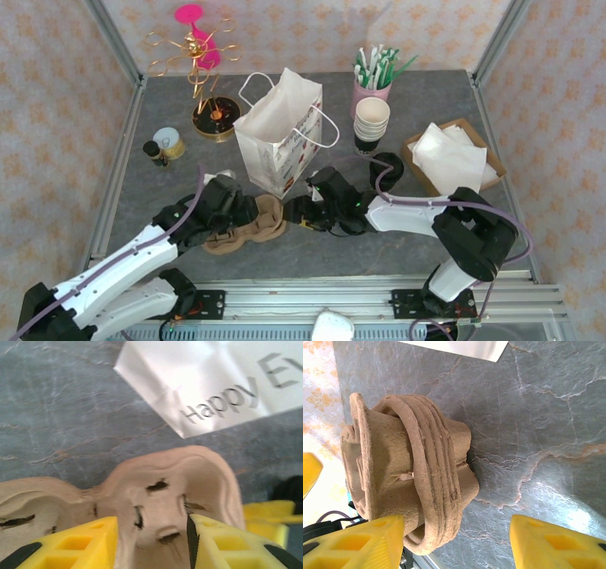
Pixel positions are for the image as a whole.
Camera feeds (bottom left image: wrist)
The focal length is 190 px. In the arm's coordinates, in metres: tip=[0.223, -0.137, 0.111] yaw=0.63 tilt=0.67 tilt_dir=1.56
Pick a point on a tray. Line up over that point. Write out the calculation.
Tray: pixel (166, 479)
Going straight down, the gripper lands at: (108, 497)
Error right in the image: about 0.034 m
Error up in the image: about 0.020 m
Image right, in the arm's axes = (cos(yaw), sin(yaw)) = (cos(0.63), sin(0.63)) = (0.808, 0.589)
Image up, in the arm's axes = (-sin(yaw), cos(yaw)) = (-0.589, 0.808)
Move = error right * image right + error up * image up = 0.034 * (0.808, 0.589) + 0.020 * (-0.589, 0.808) = (0.016, 0.036) m
Goal = tip + move = (0.223, -0.137) + (0.016, 0.036) = (0.239, -0.101) m
Distance to move = sqrt(0.016^2 + 0.036^2) = 0.039 m
Lined up before the move (within 0.02 m)? 0.039 >= 0.02, so no
